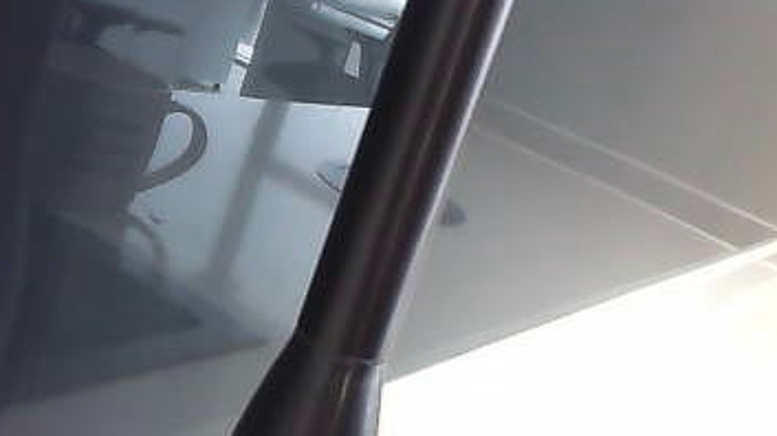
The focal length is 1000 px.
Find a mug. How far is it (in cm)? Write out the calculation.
Position in the image: (108, 106)
Endpoints: (121, 211), (126, 61)
Apparent size = sqrt((126 - 121)^2 + (211 - 61)^2) = 150 px
Physical size ≈ 4.3 cm
Depth = focal length * physical size / apparent size = 1000 * 4.3 / 150 = 28.7 cm
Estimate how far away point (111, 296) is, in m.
0.29
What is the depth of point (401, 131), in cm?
22.5
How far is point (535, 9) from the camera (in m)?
0.47
